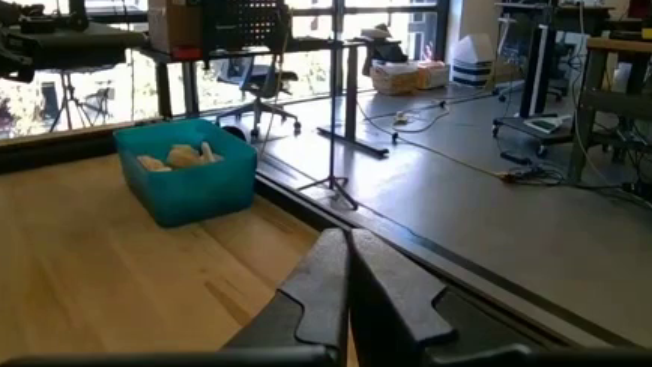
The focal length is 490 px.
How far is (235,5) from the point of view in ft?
7.80

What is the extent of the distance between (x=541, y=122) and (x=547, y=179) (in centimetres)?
74.0

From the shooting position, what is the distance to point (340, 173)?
3.10 metres

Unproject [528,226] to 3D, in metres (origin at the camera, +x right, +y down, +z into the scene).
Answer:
(1.014, 0.214, 2.491)

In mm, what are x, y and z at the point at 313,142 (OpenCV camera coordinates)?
(-98, -314, 3681)

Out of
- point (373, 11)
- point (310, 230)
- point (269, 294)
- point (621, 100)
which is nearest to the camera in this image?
point (269, 294)

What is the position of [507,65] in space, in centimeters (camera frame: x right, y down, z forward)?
(194.7, -127.3, 526.6)

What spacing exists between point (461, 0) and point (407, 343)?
5.61 metres

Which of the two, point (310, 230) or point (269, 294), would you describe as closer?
point (269, 294)

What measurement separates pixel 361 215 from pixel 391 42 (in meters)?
2.65

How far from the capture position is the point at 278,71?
3643 millimetres

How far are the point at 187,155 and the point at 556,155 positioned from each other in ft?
10.94

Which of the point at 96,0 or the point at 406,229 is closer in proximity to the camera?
the point at 406,229

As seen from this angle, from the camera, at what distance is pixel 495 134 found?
3907 mm

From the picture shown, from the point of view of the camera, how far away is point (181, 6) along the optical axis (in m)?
2.34

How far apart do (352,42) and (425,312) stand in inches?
119.94

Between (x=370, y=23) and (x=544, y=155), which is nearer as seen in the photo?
(x=544, y=155)

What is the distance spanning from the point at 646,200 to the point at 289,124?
2.56 meters

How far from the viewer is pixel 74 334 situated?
1.160 feet

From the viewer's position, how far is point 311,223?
0.52 metres

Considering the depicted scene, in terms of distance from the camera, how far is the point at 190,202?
1.672 feet

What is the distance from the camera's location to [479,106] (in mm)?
4806

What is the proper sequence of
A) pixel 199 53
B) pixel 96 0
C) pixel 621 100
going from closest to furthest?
pixel 199 53
pixel 621 100
pixel 96 0
